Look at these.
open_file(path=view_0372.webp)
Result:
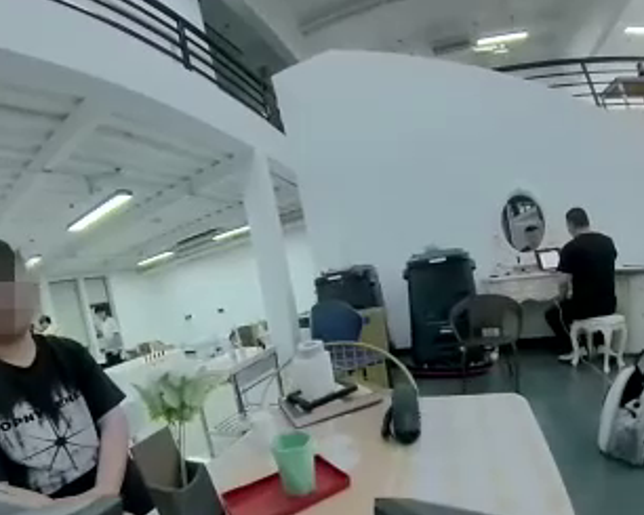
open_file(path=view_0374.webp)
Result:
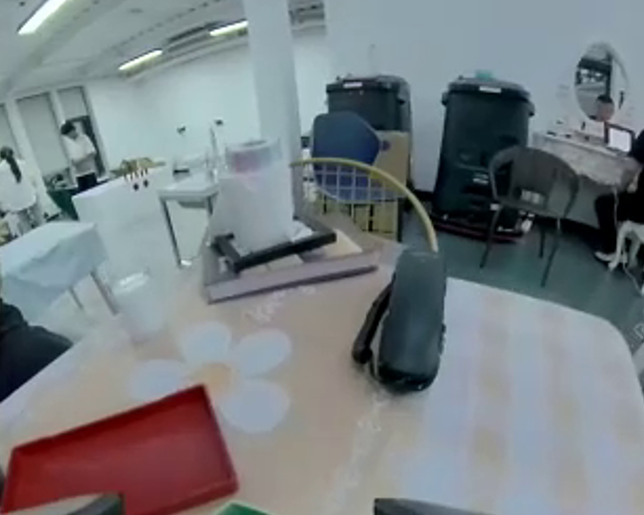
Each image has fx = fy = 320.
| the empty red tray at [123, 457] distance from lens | 0.18 metres |
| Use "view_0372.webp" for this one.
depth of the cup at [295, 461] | 0.40 metres |
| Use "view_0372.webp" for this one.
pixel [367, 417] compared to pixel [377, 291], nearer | Pixel [367, 417] |
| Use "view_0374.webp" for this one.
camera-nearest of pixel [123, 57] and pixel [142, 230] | Pixel [142, 230] |
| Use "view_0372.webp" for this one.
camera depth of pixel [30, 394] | 0.47 metres |
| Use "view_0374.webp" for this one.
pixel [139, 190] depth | 3.54 metres |
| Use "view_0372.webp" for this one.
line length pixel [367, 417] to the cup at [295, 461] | 0.31 metres |
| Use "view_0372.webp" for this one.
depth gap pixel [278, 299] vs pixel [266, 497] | 2.38 metres |
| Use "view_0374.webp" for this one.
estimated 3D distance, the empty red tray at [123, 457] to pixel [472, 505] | 0.26 metres |
